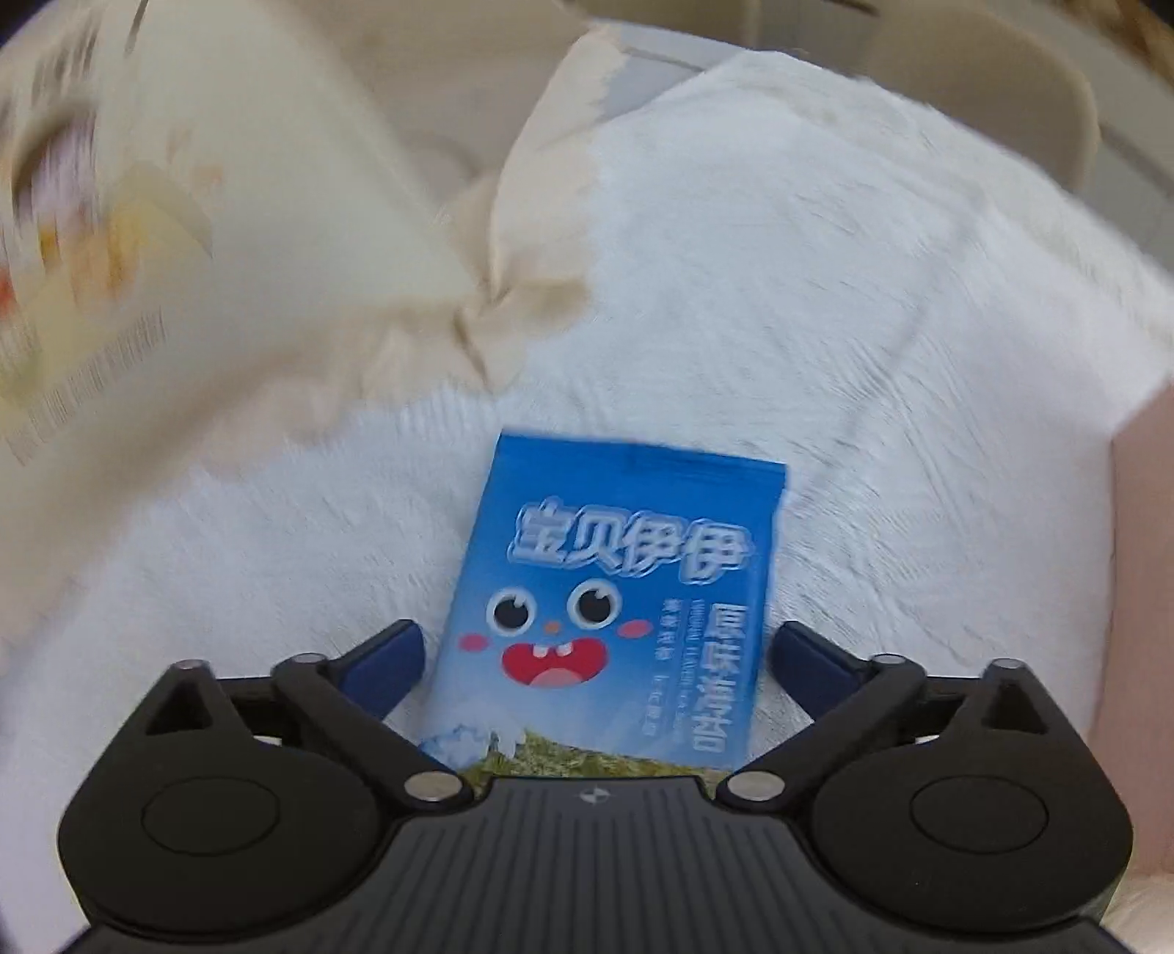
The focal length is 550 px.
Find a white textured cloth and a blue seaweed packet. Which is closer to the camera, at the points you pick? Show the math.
White textured cloth: pixel (825, 286), depth ≈ 20.8 cm
Blue seaweed packet: pixel (605, 617), depth ≈ 13.5 cm
Depths: 13.5 < 20.8
Closer to the camera: blue seaweed packet
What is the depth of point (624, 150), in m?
0.255
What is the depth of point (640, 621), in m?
0.133
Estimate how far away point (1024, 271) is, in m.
0.221
